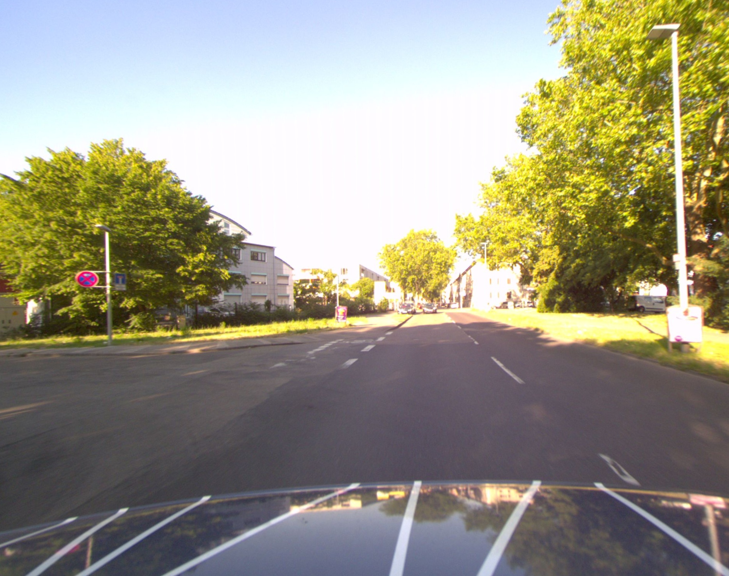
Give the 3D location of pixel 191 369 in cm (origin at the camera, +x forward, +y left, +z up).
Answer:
(1042, 460, -227)

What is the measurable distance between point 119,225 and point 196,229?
370 centimetres

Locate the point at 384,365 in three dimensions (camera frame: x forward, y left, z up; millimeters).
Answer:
(9202, -590, -2048)

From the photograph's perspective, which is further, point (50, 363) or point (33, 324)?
point (33, 324)

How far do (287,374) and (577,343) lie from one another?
10.1 m

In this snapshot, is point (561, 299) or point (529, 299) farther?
point (529, 299)

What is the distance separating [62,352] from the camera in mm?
14597

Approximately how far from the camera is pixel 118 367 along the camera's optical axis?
37.8ft

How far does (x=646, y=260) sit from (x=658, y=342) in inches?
545

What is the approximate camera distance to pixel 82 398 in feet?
25.6

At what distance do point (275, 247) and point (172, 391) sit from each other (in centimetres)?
5096

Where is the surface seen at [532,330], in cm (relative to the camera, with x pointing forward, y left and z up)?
(1764, -912, -229)

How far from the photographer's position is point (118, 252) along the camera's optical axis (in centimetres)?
2035

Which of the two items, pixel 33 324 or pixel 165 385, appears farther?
pixel 33 324

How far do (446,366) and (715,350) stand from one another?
7263mm

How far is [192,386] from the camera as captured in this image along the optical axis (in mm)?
8223

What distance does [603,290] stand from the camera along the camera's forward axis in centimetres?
3111

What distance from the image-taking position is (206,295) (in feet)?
73.1

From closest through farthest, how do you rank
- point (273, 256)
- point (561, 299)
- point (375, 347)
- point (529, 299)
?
point (375, 347) → point (561, 299) → point (273, 256) → point (529, 299)

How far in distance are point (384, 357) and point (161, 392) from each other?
545cm

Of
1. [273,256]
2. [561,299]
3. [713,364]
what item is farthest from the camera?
[273,256]

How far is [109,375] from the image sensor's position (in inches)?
400

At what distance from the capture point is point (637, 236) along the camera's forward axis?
71.9 ft
